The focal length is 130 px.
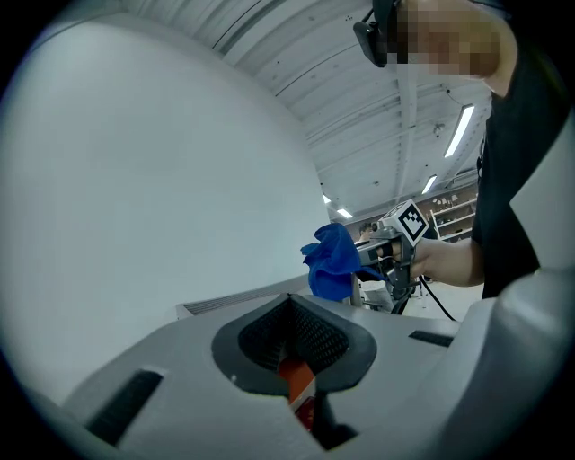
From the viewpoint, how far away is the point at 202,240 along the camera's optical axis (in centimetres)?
28.3

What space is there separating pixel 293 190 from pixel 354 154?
1.784 meters

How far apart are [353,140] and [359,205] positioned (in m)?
2.820

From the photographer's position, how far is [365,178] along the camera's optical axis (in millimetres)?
2704

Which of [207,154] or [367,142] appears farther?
[367,142]

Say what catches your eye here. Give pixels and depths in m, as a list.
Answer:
- cloth (332, 262): 0.203 m

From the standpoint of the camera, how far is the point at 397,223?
0.196 meters

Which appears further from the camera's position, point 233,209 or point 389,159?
point 389,159

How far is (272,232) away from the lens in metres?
0.482

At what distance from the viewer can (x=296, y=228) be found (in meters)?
0.617

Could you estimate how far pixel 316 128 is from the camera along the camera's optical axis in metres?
1.480

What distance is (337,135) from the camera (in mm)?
1600

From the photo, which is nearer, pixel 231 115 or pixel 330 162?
pixel 231 115

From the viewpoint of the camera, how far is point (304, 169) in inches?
36.98

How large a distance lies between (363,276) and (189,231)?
368mm

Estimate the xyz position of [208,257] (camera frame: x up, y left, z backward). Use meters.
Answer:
(-0.071, 0.182, -0.283)

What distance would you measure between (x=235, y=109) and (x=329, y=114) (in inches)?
52.00

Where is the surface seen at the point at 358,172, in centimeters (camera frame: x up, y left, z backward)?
(110.7, -145.9, -249.8)
